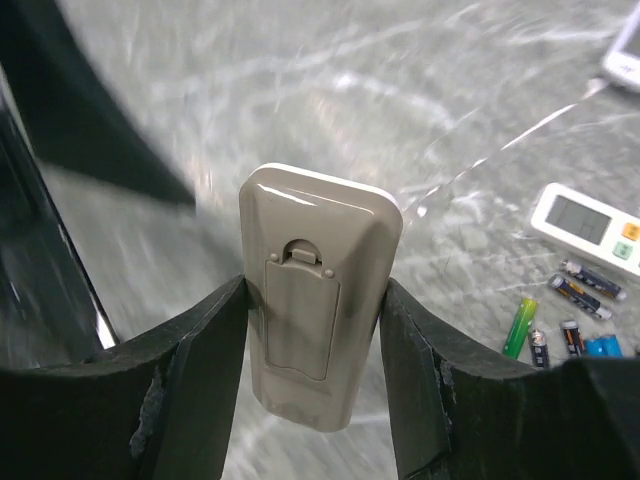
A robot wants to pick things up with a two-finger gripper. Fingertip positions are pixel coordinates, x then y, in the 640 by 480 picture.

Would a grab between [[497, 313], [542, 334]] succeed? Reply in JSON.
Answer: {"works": false, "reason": "blocked"}

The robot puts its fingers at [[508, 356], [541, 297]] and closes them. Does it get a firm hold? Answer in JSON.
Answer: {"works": true}

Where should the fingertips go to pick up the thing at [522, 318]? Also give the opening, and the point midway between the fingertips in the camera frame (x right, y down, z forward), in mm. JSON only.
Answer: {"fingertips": [[502, 355], [537, 292]], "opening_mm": 51, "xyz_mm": [135, 60, 274]}

